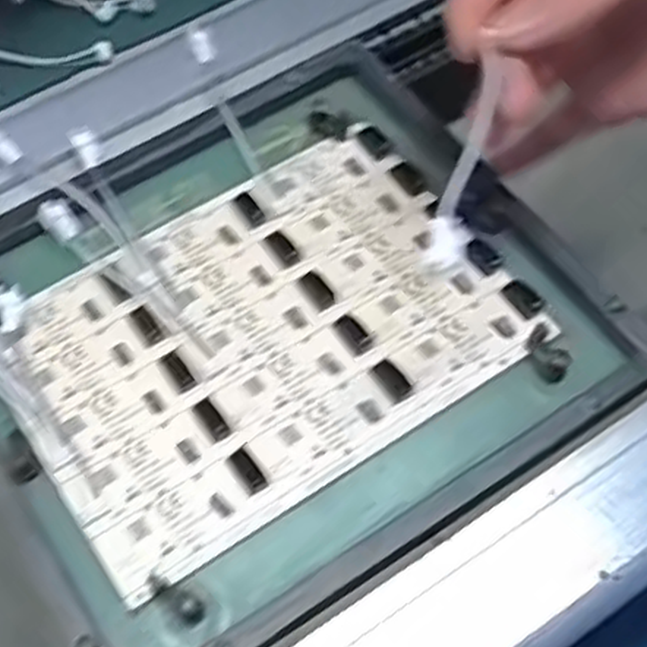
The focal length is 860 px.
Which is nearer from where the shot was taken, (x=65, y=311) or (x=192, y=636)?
(x=192, y=636)

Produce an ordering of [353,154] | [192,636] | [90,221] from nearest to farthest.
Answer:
[192,636], [90,221], [353,154]

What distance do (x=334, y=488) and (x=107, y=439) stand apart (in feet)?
0.281

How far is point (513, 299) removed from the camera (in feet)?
1.156

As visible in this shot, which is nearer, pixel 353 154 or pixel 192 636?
pixel 192 636

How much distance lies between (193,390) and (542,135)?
0.581ft

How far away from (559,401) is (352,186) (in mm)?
125

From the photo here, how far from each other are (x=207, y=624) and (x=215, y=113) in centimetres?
21.5

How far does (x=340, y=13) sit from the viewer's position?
0.417 meters

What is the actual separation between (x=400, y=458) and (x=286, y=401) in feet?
0.155

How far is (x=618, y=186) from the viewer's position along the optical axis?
0.522 metres

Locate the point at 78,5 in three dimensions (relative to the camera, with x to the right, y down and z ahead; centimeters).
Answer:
(-11.7, -15.1, 40.6)

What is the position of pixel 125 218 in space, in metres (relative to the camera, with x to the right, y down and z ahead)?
(-0.081, -0.043, 0.348)

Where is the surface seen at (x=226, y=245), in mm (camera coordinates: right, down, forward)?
(-41, -32, 355)

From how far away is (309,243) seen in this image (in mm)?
356

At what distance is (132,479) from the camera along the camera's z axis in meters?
0.304

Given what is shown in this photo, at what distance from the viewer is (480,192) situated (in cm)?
36.4

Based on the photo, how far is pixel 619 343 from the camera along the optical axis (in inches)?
13.43

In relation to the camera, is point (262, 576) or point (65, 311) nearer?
point (262, 576)

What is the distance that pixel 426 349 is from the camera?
0.338 metres

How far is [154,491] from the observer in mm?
303

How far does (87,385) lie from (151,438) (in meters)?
0.034

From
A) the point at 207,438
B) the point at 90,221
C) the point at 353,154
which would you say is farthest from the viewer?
the point at 353,154
